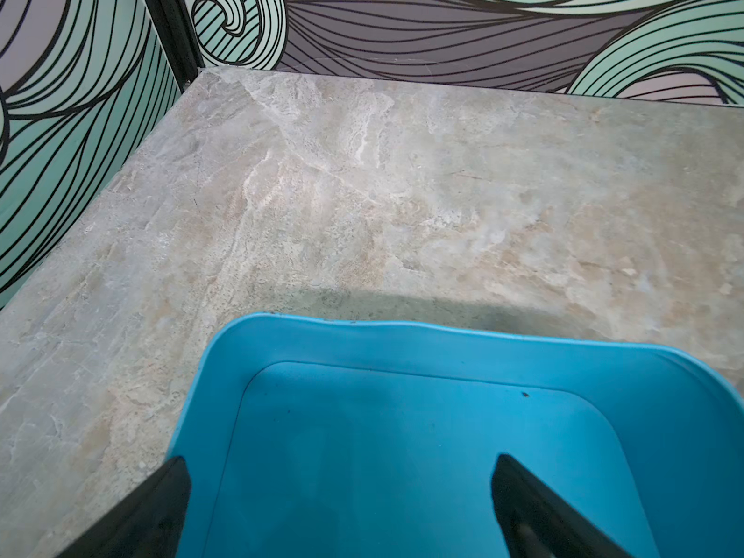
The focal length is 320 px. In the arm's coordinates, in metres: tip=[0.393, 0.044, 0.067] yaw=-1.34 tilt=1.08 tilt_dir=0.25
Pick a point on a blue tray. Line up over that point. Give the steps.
Blue tray: pixel (347, 427)
Spot straight below the gripper: (342, 489)
Error right in the picture: about 0.003 m
Error up in the picture: about 0.024 m
Picture right, in the arm's axes = (cos(yaw), sin(yaw)) = (cos(-1.34), sin(-1.34)) = (0.229, -0.973)
Picture up, in the arm's axes = (-sin(yaw), cos(yaw)) = (0.973, 0.229)
Move = error right * picture right + error up * picture up = 0.003 * (0.229, -0.973) + 0.024 * (0.973, 0.229) = (0.024, 0.003) m
Target = tip + move = (0.393, 0.044) + (0.024, 0.003) = (0.417, 0.047) m
Length of the move = sqrt(0.024^2 + 0.003^2) = 0.024 m
Lined up already (within 0.02 m)? 0.024 >= 0.02, so no
